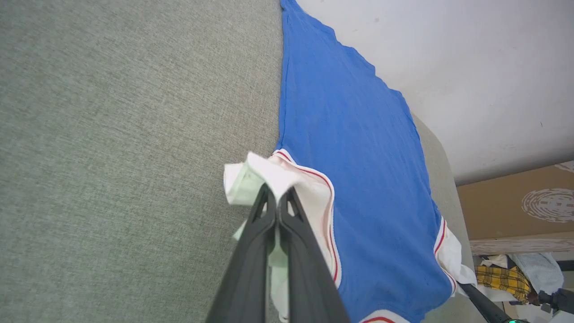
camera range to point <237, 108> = 20.4 cm
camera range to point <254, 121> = 21.0 cm
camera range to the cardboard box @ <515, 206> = 80.4 cm
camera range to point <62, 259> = 11.9 cm
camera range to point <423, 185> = 37.8 cm
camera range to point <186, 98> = 17.9 cm
